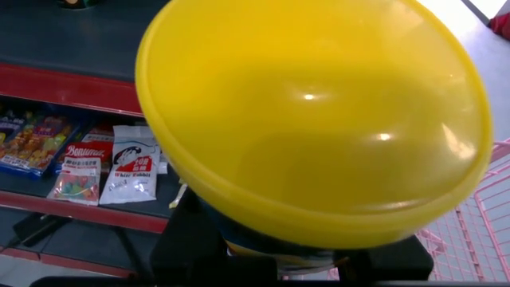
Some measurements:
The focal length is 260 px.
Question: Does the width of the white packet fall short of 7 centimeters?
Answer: No.

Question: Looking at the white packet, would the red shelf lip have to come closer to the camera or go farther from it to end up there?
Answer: Farther.

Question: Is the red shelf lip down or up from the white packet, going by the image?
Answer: Up.

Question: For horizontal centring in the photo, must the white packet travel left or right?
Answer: Right.

